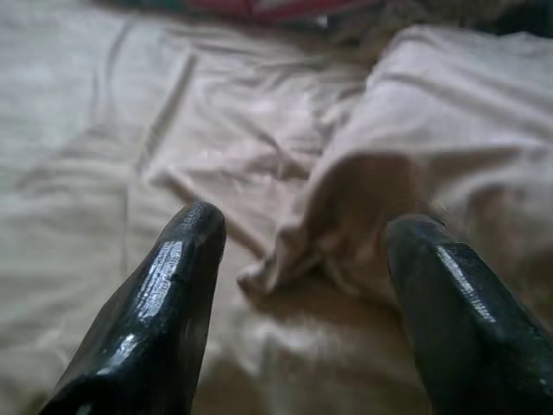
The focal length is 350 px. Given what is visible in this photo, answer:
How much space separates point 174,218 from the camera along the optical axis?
93 mm

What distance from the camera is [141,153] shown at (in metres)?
0.442

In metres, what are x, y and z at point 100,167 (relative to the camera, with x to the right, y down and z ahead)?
(-0.211, -0.048, 0.412)

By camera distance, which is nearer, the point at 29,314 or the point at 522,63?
the point at 29,314

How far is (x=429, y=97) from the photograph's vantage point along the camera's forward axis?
0.403 metres

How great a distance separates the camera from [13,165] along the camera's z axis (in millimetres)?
402

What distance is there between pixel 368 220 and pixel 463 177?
81 mm

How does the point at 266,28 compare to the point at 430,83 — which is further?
the point at 266,28

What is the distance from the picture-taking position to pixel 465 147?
0.300 metres

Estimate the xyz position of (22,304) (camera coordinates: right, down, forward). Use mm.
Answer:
(-201, 77, 272)

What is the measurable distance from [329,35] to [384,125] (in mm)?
623

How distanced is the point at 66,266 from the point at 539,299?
0.373 m

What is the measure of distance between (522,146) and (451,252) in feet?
1.025

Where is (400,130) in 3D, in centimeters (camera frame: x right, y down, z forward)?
(11.8, -7.5, 33.2)

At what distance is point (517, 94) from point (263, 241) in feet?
1.181

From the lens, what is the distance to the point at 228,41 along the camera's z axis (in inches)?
31.99

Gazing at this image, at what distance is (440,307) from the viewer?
0.071 meters

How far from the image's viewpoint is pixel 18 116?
48.2 centimetres

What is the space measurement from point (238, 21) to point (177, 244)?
0.969 m

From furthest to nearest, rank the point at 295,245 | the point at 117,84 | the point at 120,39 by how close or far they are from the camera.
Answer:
the point at 120,39 → the point at 117,84 → the point at 295,245

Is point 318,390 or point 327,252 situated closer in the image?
point 318,390

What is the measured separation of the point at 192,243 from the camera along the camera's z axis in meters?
0.073

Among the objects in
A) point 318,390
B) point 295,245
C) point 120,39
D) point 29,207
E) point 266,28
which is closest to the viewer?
point 318,390
